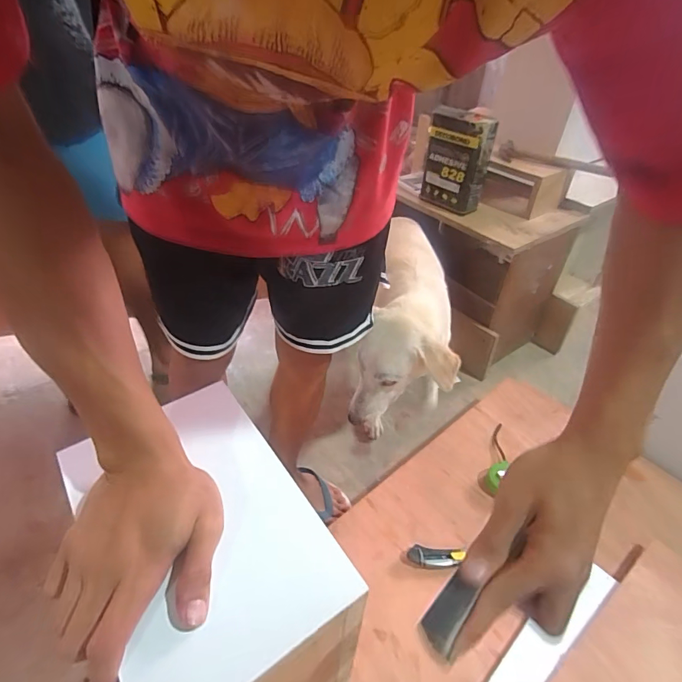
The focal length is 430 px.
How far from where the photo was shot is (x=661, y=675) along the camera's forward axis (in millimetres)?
700

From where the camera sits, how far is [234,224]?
54.0 centimetres

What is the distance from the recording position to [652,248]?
1.019 feet

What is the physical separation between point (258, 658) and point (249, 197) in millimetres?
439

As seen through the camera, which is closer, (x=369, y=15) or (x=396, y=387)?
(x=369, y=15)

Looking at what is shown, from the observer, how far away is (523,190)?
1.350 metres

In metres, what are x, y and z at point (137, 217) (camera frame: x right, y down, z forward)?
(-0.256, -0.156, 0.547)

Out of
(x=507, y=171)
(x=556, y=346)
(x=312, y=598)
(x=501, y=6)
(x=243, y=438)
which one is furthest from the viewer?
(x=556, y=346)

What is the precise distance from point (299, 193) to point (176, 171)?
0.144 meters

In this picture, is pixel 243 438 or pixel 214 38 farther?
pixel 243 438

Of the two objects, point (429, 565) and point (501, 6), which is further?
point (429, 565)

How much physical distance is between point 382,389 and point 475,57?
1.784 feet

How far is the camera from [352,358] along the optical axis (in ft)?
4.673

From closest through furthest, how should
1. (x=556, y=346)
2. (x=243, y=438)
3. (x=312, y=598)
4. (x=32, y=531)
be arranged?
(x=312, y=598), (x=243, y=438), (x=32, y=531), (x=556, y=346)

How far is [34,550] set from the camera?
38.09 inches

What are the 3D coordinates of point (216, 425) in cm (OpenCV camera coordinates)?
(-11.9, 8.1, 41.5)

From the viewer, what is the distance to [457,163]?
1.205 meters

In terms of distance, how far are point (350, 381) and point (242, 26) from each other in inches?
44.54

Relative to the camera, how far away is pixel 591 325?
1.670 m

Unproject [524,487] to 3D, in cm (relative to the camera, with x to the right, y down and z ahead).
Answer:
(13.1, 10.5, 31.0)

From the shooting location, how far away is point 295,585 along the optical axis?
1.056 ft

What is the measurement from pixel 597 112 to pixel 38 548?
1.252 m

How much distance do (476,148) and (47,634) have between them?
4.765 feet
